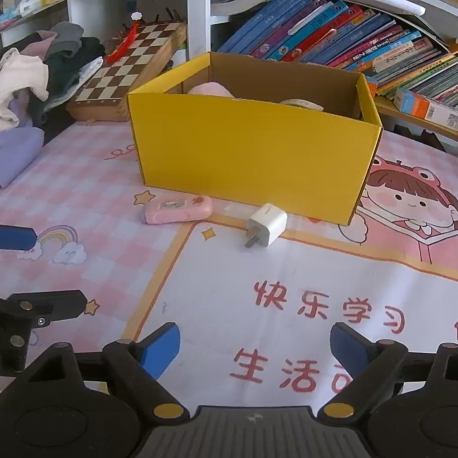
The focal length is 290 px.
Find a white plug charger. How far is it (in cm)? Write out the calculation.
Pixel: (266, 230)
Edges: (245, 246), (281, 209)
Size in pixels = √((281 − 245)² + (246 − 209)²) = 52 px
True size ≈ 4.8 cm
Depth = focal length × true size ÷ size in pixels = 290 × 4.8 ÷ 52 = 26.8 cm
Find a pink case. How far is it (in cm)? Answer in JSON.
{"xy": [179, 209], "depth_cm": 27.3}
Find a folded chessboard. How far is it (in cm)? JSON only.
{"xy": [127, 73], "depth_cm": 42.1}
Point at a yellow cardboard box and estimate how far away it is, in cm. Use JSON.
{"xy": [251, 155], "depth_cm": 25.8}
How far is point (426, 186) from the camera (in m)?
0.364
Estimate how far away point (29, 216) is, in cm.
28.7
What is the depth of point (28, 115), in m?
0.380
